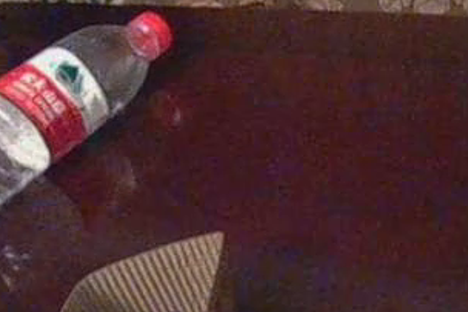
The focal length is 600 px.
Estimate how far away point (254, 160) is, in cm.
38.2
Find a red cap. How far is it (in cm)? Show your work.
Pixel: (147, 23)
Endpoints: (135, 17), (165, 50)
Size in pixels = √((165 − 135)² + (50 − 17)²) = 45 px
Actual size ≈ 3.4 cm
Distance from the camera = focal length × actual size ÷ size in pixels = 600 × 3.4 ÷ 45 = 45.3 cm
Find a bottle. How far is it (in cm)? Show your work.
Pixel: (17, 126)
Endpoints: (13, 70), (73, 146)
Size in pixels = √((73 − 13)² + (146 − 70)²) = 97 px
Actual size ≈ 6.0 cm
Distance from the camera = focal length × actual size ÷ size in pixels = 600 × 6.0 ÷ 97 = 37.1 cm
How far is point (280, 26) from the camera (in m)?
0.523
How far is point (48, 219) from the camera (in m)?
0.367
